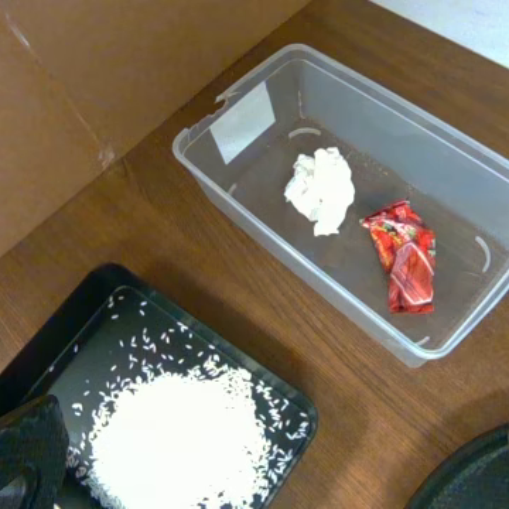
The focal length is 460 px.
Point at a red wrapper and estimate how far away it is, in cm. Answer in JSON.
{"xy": [402, 235], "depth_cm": 44.1}
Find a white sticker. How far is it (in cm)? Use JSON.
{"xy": [249, 119], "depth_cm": 50.8}
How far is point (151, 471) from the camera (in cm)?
40.1
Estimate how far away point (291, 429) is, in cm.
40.3
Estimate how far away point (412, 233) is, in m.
0.439
